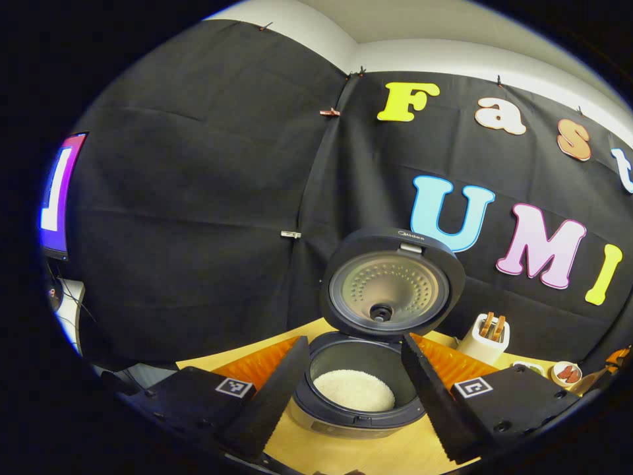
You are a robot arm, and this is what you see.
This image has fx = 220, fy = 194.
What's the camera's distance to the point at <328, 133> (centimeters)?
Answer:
104.6 centimeters
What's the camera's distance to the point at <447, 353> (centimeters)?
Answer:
9.0 centimeters
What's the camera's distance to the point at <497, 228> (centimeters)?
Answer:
56.0 centimeters
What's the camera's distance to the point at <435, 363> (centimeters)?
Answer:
8.3 centimeters
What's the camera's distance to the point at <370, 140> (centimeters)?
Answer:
92.6 centimeters
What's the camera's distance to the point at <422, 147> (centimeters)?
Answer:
75.8 centimeters
